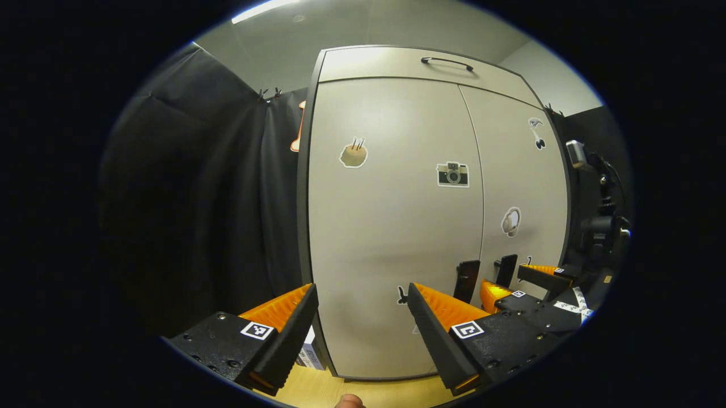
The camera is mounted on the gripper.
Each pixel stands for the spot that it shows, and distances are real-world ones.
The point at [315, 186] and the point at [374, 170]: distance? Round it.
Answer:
8 centimetres.
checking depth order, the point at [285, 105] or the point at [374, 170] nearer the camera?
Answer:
The point at [374, 170].
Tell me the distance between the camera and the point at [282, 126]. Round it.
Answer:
61 centimetres.
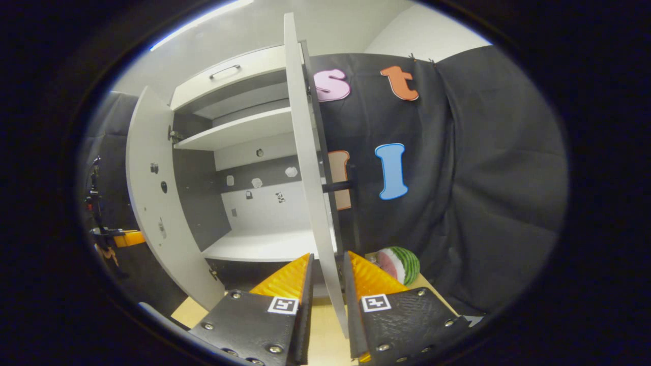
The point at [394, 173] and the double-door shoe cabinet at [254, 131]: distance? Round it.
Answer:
58 centimetres.
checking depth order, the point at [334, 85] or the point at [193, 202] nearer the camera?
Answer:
The point at [193, 202].
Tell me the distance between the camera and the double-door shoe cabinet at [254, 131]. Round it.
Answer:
49 centimetres.
